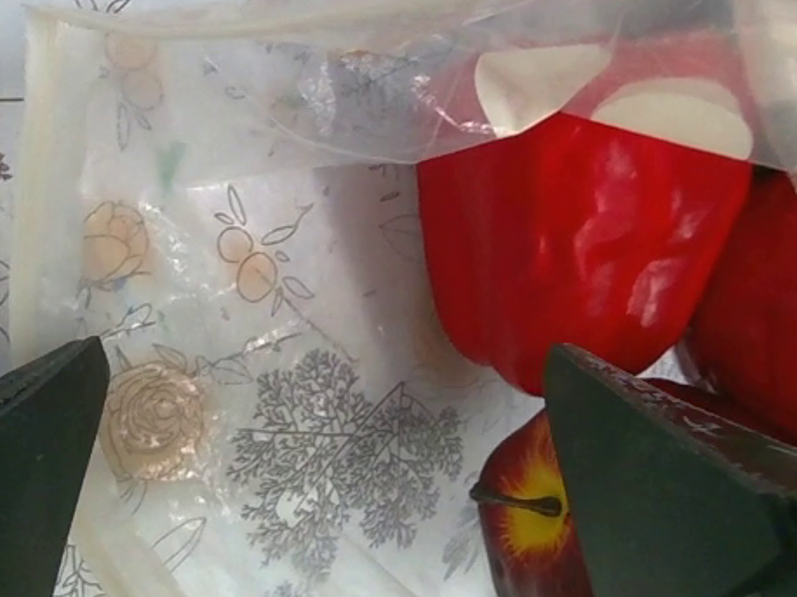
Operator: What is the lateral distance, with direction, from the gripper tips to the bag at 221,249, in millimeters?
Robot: Left by 24 millimeters
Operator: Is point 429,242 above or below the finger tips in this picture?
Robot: Above
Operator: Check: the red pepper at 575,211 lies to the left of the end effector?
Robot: No
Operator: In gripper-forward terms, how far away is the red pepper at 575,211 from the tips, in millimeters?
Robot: 33 millimeters
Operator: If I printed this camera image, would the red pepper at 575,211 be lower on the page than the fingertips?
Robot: No
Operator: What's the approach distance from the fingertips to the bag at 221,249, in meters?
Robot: 0.037 meters
